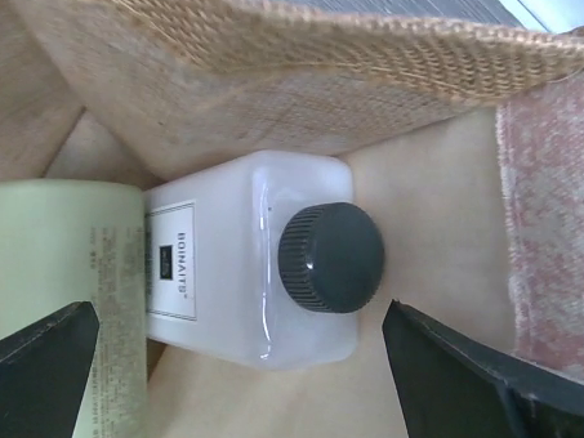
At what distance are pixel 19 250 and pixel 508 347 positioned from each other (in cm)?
16.8

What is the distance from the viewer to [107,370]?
195 mm

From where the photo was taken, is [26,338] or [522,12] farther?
[522,12]

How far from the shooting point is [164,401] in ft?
0.864

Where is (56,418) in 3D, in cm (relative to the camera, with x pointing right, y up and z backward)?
(-5.7, -4.8, -11.4)

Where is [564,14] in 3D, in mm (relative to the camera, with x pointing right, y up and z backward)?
(207, 155, -417)

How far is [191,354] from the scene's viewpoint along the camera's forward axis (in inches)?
10.29

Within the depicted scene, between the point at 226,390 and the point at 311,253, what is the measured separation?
105 millimetres

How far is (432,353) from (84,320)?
93 millimetres

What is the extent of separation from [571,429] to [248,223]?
4.57 inches

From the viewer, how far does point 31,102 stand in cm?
23.1

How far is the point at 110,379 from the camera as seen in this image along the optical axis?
19.6 centimetres

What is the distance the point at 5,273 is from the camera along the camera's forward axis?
180 mm

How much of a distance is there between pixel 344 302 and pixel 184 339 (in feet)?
0.251

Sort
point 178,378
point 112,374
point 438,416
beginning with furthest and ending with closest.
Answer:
1. point 178,378
2. point 112,374
3. point 438,416

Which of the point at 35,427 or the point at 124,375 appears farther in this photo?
the point at 124,375

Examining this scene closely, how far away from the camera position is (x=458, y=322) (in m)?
0.137

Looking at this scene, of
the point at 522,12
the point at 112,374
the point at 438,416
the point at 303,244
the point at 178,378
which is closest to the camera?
the point at 438,416

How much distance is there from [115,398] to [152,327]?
3.6 centimetres

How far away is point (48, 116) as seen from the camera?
0.845 feet

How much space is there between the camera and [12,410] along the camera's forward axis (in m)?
0.093

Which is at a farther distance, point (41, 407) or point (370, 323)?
point (370, 323)

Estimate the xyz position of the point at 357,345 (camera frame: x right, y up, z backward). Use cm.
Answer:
(2.2, -4.3, -17.2)
